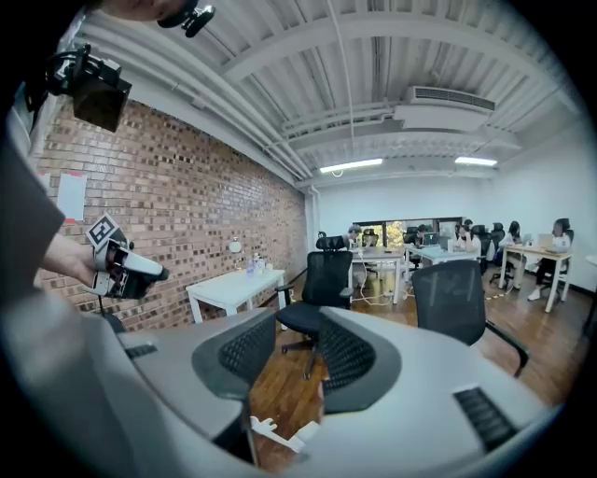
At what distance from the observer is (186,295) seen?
1.046m

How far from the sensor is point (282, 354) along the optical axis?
114.3 cm

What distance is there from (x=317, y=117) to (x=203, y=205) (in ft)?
6.561

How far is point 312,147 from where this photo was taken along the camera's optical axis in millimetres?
2236

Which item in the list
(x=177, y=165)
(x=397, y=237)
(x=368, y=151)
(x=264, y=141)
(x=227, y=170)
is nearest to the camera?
(x=177, y=165)

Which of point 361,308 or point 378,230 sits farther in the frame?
point 378,230

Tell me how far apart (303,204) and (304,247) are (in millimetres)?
1285

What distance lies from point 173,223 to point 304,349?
5.663 feet

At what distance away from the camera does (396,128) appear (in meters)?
1.634

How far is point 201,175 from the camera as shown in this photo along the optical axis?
124.1 centimetres

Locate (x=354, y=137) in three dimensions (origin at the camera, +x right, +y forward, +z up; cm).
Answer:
(87.6, 184.9, 156.1)

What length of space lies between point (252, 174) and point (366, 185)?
3.065 meters

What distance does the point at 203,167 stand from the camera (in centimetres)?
126.3

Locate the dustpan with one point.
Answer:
(303,436)

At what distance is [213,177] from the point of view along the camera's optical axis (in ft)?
4.546

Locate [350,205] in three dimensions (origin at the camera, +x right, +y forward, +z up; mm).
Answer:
(1462, 3752, 874)

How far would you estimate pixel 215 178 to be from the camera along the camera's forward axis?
1.424m
